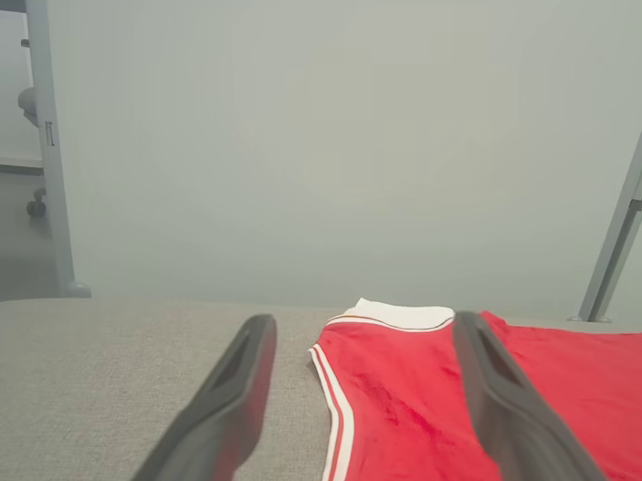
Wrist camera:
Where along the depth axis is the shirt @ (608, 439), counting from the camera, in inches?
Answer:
11.6 in
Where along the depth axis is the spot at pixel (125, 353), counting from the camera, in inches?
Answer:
15.0 in
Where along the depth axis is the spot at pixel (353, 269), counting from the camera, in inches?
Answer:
31.8 in
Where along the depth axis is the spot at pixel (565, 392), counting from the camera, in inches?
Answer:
14.0 in
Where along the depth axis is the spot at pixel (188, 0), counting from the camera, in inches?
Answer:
26.8 in
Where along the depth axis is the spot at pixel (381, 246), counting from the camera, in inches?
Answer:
31.3 in
